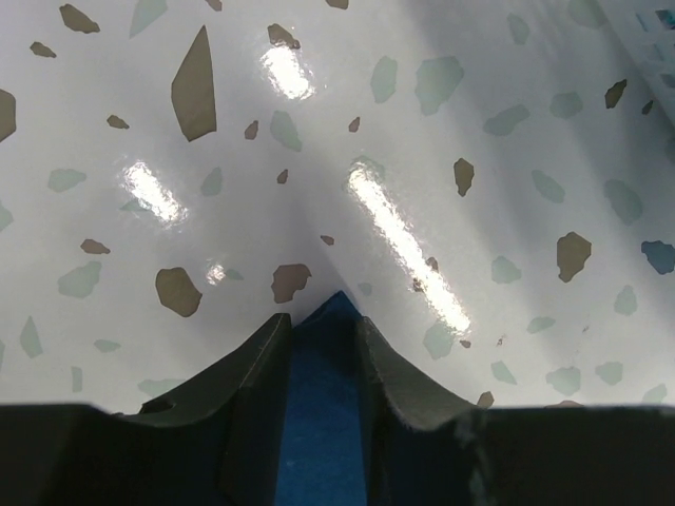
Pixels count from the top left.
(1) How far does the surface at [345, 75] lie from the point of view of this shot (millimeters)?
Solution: 130 mm from the camera.
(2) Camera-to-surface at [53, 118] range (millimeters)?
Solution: 123 mm, roughly.
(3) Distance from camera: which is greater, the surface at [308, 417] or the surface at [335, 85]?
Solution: the surface at [308, 417]
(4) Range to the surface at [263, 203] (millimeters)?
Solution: It's roughly 138 mm from the lens.
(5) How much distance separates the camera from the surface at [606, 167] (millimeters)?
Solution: 148 mm.
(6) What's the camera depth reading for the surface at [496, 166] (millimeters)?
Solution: Roughly 143 mm.
